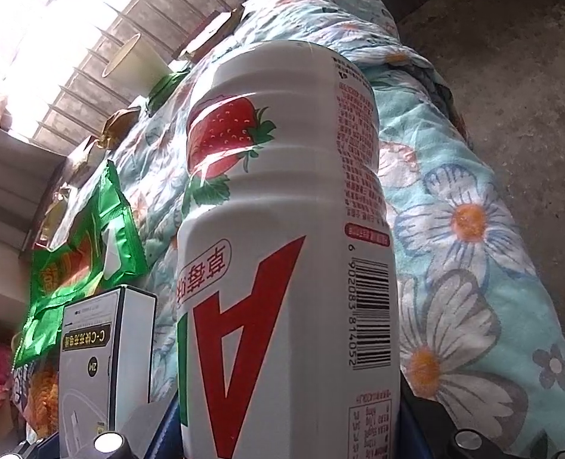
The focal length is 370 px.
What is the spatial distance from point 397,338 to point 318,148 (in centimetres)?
5.2

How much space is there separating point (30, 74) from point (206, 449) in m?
2.58

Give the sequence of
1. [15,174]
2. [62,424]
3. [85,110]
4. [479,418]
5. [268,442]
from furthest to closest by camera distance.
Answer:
[85,110] → [15,174] → [62,424] → [479,418] → [268,442]

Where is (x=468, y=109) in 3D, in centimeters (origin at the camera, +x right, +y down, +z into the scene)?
(42.3, -28.9, 74.1)

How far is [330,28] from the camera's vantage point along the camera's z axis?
26.3 centimetres

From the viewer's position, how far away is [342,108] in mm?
102

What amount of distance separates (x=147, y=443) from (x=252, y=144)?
0.268 feet

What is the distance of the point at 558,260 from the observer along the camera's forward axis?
49.4 centimetres

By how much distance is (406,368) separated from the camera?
121 millimetres

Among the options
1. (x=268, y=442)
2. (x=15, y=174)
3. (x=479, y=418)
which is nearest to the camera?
(x=268, y=442)

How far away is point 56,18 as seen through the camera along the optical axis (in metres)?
1.65

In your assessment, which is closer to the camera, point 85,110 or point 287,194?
point 287,194

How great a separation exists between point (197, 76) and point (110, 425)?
1.112 feet

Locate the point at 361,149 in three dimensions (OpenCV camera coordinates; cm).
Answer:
(2.3, -2.3, 10.3)

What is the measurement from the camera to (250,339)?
0.253ft

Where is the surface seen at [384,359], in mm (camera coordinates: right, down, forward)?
(25, 31, 83)

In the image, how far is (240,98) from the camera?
3.93 inches

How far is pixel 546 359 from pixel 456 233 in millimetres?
61

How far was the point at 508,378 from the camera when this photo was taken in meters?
0.10

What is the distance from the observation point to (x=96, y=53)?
1.91 metres

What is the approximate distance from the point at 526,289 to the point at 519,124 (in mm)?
713

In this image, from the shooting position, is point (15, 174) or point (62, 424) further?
point (15, 174)

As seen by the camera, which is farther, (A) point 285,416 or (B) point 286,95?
(B) point 286,95
